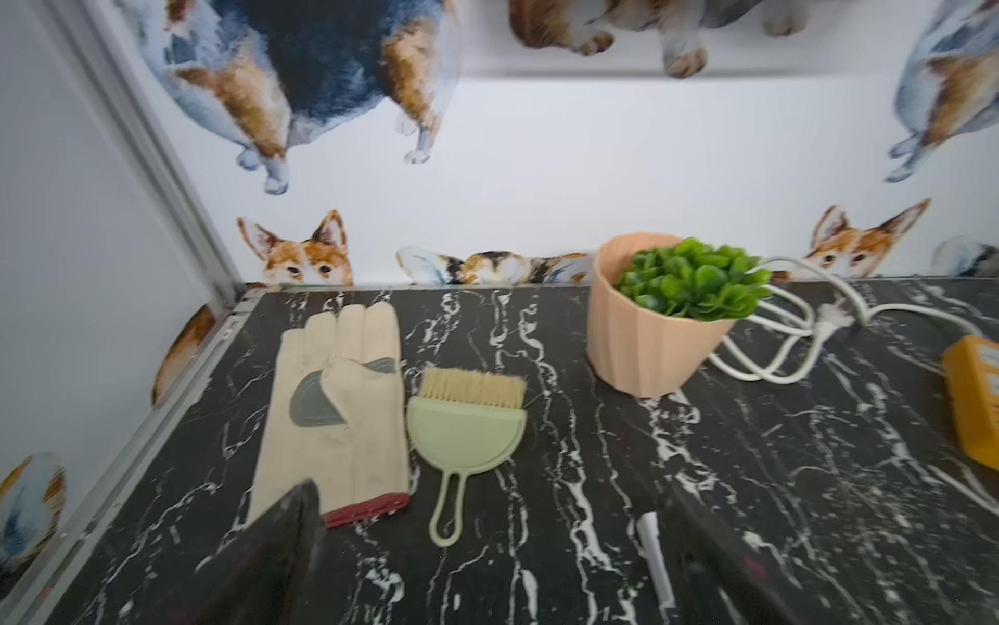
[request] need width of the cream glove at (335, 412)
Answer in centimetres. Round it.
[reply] about 13 centimetres
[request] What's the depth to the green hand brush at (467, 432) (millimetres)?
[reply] about 337 millimetres
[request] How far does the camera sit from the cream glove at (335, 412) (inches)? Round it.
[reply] about 14 inches
